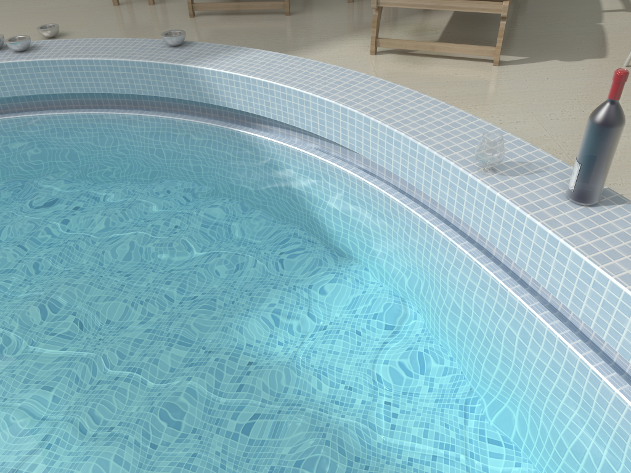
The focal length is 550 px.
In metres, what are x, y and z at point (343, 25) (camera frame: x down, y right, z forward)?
(-1.40, 0.19, 3.62)

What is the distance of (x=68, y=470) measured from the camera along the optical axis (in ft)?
4.87

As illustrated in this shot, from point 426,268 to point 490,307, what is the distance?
284 mm

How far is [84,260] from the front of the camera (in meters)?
2.20

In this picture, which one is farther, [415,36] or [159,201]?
[415,36]

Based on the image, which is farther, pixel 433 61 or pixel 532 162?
pixel 433 61

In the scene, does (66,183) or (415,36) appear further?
(415,36)

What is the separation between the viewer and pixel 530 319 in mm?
1851

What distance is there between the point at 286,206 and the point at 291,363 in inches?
34.8

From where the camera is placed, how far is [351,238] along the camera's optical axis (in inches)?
88.3

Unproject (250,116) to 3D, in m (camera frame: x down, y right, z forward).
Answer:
(-0.67, -0.36, 3.06)

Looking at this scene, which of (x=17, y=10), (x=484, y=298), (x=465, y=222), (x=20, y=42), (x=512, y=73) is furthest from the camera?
(x=17, y=10)

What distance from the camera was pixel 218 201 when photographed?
249 cm

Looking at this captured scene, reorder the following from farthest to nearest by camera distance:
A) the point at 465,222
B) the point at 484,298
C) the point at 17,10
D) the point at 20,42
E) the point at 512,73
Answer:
the point at 17,10 → the point at 20,42 → the point at 512,73 → the point at 465,222 → the point at 484,298

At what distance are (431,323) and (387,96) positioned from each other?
1.15 metres

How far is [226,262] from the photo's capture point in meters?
2.15

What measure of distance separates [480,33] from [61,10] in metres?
3.11

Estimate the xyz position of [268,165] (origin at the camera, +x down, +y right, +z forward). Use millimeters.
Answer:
(-352, -235, 2725)

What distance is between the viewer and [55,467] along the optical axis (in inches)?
58.8

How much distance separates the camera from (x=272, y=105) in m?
2.79

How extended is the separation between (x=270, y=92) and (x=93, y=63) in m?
1.11

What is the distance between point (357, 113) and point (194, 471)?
1587mm

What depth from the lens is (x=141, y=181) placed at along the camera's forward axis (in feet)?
8.70
